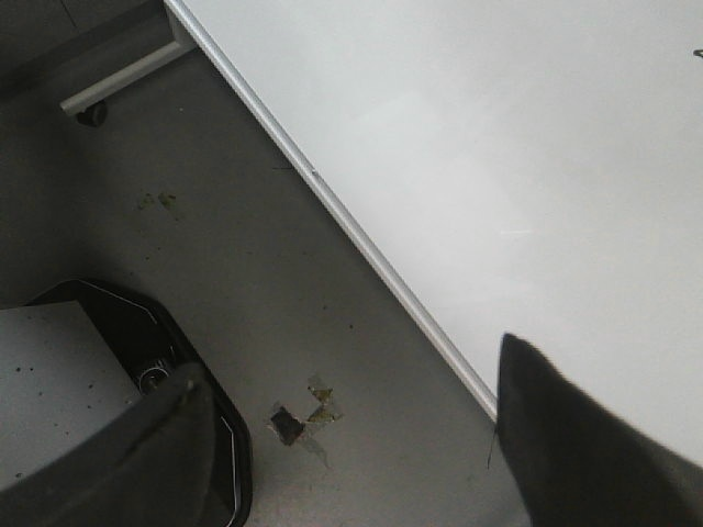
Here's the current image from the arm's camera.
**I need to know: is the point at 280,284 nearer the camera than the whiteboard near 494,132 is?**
no

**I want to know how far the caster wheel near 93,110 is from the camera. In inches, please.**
47.4 inches

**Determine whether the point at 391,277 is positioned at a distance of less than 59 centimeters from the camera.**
yes

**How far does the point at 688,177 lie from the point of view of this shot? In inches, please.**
11.7 inches

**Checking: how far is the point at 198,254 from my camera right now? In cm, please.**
115.0 centimeters

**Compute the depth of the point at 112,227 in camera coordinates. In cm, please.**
114.4 centimeters

